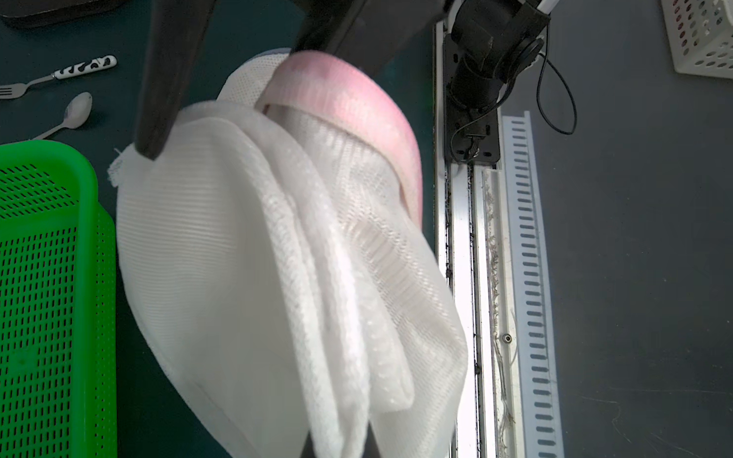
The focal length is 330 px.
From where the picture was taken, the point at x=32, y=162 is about 31.0 cm away.
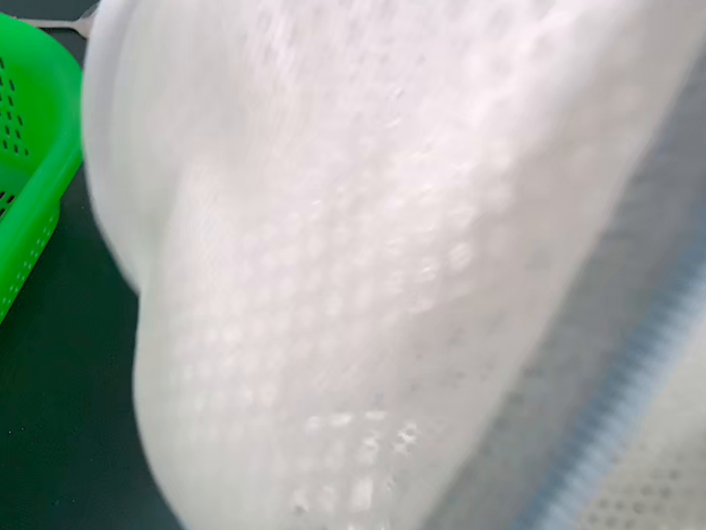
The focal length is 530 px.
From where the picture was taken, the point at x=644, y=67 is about 5.0 cm away.
